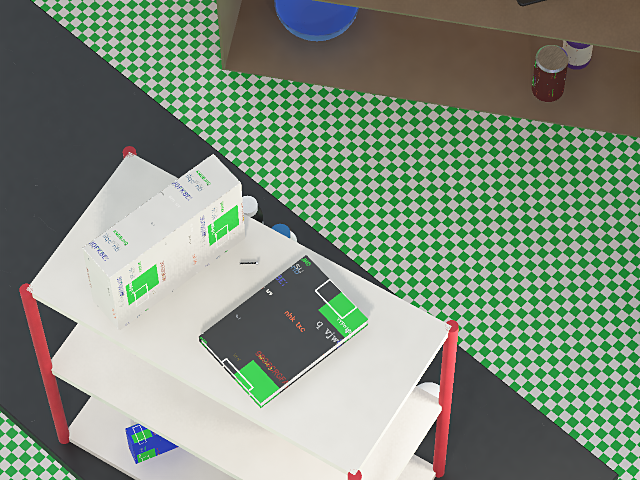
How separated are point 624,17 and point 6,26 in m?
1.33

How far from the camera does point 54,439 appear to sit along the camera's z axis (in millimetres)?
3558

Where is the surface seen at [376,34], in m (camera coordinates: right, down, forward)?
(0.117, -0.426, 5.000)

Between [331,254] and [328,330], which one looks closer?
[328,330]

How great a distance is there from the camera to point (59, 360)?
334.2 cm

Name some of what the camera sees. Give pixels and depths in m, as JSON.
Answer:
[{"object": "book", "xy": [283, 331], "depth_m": 3.079}]

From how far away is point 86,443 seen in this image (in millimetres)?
3540

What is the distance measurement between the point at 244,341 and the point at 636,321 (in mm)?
1769

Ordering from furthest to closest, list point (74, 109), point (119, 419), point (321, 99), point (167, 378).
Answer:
point (321, 99), point (74, 109), point (119, 419), point (167, 378)

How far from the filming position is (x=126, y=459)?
3.53 m

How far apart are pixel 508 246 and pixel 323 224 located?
1.211 ft

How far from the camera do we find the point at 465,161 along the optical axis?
4.86 meters

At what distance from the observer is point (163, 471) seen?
351.8 centimetres

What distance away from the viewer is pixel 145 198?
10.464ft

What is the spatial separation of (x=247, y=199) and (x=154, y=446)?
402 mm

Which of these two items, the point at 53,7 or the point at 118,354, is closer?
the point at 118,354

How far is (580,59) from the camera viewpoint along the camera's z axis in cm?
492.2

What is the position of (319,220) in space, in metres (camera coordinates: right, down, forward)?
(-0.001, -0.039, 4.803)
